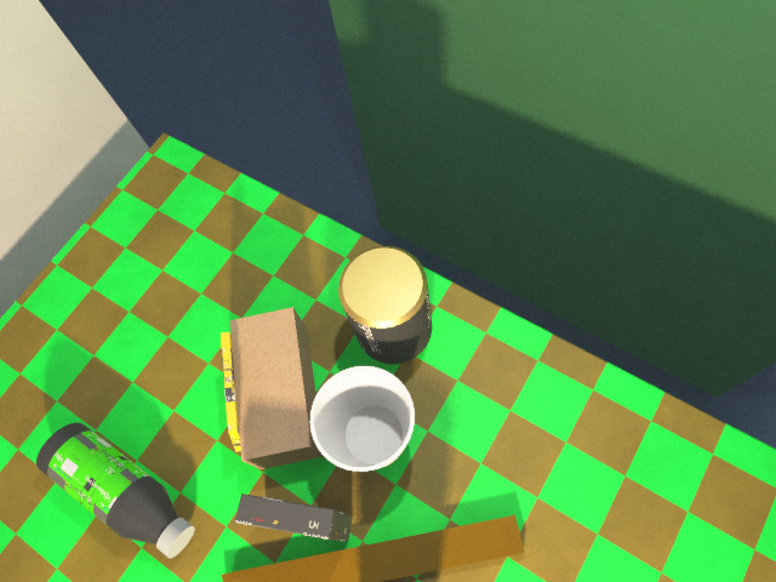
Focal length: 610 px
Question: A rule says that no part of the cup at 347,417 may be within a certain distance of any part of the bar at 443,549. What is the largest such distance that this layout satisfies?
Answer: 6 cm

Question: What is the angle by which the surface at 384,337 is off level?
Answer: 90°

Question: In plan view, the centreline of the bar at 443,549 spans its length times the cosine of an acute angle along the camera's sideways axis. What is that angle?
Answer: 10°

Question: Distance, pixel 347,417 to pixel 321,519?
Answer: 12 cm

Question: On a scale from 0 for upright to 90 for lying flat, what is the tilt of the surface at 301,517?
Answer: 90°

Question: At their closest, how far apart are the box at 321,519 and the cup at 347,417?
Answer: 3 cm

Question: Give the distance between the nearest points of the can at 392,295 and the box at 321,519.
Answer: 14 cm

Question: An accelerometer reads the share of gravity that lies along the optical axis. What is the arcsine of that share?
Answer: 66°

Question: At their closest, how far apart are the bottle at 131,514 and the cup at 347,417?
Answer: 14 cm

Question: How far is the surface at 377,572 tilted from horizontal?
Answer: 0°

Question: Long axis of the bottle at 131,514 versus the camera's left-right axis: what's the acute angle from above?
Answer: 33°

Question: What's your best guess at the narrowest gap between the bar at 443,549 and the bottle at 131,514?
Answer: 4 cm

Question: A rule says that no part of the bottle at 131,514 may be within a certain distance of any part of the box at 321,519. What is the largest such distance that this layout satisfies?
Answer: 6 cm

